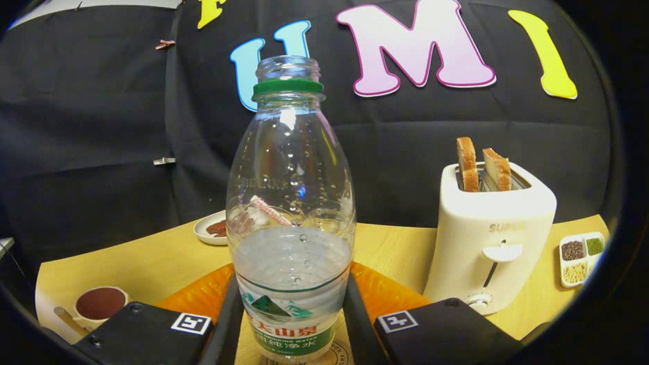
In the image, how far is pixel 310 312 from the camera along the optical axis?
0.096 meters

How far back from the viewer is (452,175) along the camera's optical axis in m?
0.255

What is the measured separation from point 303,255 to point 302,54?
61.1 cm

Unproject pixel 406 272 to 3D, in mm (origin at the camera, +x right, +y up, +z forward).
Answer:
(125, -153, 302)

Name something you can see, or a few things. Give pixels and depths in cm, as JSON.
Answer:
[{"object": "pale wooden counter", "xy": [392, 251], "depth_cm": 36.8}]

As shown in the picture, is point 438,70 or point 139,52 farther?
point 139,52

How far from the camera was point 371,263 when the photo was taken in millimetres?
345

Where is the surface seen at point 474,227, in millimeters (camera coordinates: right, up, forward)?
(122, -43, 151)

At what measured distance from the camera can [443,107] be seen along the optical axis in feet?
1.344

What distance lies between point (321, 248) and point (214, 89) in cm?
87.4

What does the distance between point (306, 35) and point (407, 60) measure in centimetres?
29.2

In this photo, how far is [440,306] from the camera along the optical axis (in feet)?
0.246

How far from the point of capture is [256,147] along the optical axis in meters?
0.091

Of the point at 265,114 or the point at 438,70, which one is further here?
the point at 438,70

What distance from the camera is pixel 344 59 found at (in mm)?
477

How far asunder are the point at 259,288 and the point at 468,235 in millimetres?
161

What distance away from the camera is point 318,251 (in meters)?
0.094
